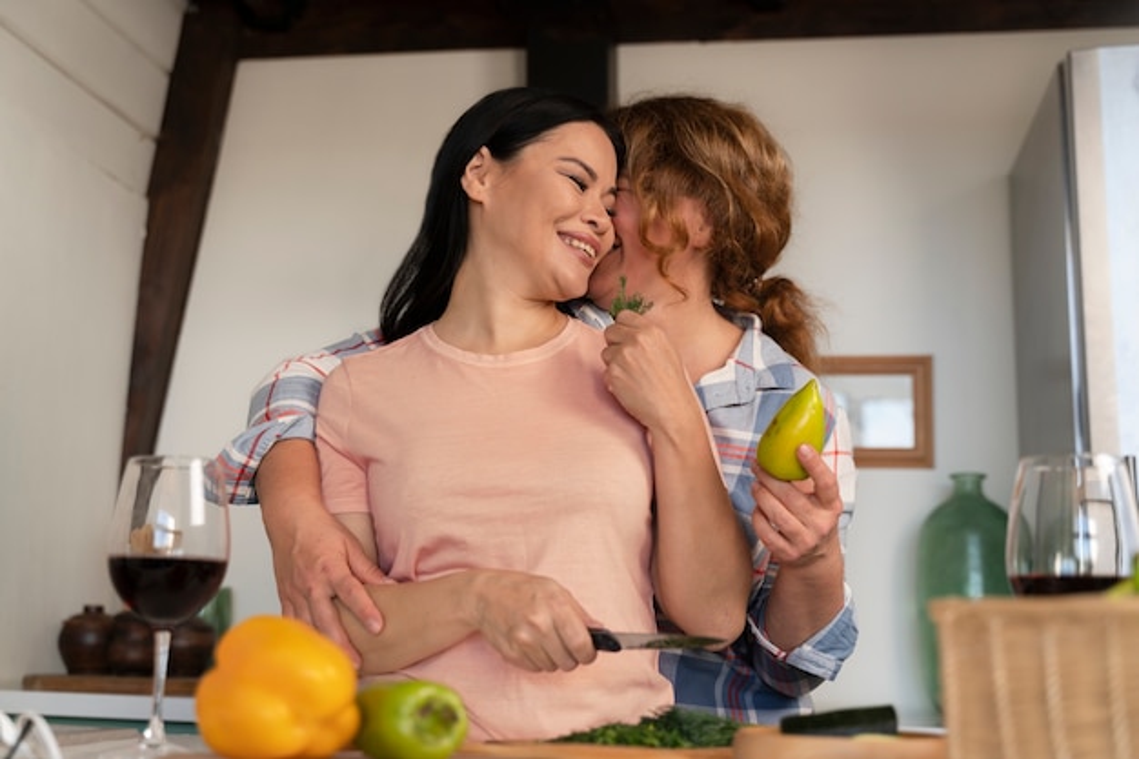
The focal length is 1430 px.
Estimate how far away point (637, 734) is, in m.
1.222
